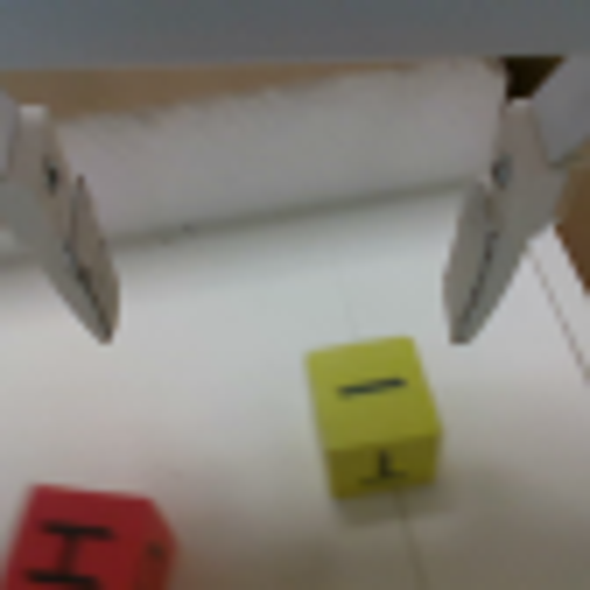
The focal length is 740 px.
Give the 3D distance separating point [361, 347] and point [73, 467]. [cm] A rough figure will do. Number only.
Answer: 11
Give the 3D distance separating point [263, 326] and point [24, 551]. [cm] A rough figure will do. Number only.
Answer: 11
Give the 3D distance separating point [108, 410] and point [151, 572]. [cm] A rough figure will do. Number only.
Answer: 7
Between point [24, 551] and point [263, 326], how much farther out is the latter, in cm? A rough figure will do. Number only.
Answer: 8
What's the depth to point [108, 410], in cm? A rough figure will do. Number only.
Answer: 26
Check: point [410, 136] nearer than 61 cm to camera? (yes/no)
Answer: Yes.
